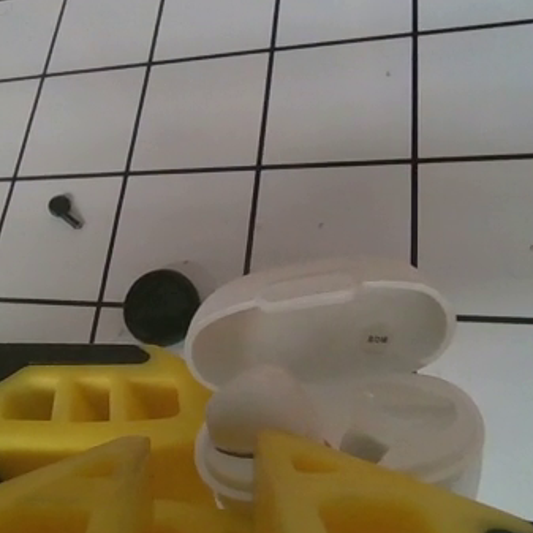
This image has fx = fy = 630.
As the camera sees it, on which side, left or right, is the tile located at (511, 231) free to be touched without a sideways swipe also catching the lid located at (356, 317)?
Right
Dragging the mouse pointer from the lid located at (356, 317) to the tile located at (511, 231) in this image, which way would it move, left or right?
Right
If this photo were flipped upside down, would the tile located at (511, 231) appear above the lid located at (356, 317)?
No
